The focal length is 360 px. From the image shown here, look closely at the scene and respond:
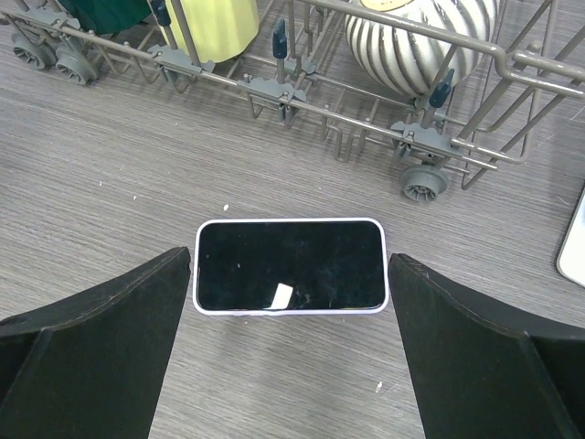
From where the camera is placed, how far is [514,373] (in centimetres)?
6.4

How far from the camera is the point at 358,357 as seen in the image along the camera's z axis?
0.885ft

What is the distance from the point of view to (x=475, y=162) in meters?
0.225

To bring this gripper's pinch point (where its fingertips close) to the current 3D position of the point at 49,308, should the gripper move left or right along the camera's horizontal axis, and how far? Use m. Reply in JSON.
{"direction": "left", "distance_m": 0.056}

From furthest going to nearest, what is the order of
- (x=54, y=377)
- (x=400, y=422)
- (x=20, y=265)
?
(x=20, y=265)
(x=400, y=422)
(x=54, y=377)

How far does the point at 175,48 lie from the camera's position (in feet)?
0.830

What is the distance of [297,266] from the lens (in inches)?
10.96

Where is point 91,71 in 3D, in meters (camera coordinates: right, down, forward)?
(-0.186, -0.135, 0.326)

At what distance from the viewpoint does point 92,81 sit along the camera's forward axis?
34.2cm

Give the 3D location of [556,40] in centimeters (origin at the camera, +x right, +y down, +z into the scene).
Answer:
(26.2, -17.8, 35.4)

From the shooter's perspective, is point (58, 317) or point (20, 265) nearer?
point (58, 317)

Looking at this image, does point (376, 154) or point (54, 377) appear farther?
point (376, 154)

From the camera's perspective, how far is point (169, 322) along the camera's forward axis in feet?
0.422

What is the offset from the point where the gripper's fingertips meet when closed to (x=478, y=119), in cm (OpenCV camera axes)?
(10.5, -7.3, 4.7)

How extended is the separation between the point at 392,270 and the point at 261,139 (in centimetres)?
21.2

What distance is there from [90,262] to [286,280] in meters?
0.162

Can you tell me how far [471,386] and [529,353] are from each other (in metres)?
0.025

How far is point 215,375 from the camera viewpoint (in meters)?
0.266

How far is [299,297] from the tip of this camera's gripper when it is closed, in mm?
129

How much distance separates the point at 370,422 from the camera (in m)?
0.257

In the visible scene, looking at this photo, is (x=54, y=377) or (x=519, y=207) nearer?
(x=54, y=377)

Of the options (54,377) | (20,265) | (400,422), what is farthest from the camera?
(20,265)

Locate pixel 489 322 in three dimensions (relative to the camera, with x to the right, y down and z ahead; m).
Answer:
(0.042, 0.022, 0.076)

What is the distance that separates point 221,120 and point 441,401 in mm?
292

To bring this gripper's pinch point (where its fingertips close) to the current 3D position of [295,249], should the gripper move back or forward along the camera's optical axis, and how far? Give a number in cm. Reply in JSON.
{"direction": "forward", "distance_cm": 13.3}

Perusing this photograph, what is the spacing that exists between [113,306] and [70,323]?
16 millimetres

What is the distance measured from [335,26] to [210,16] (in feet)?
0.467
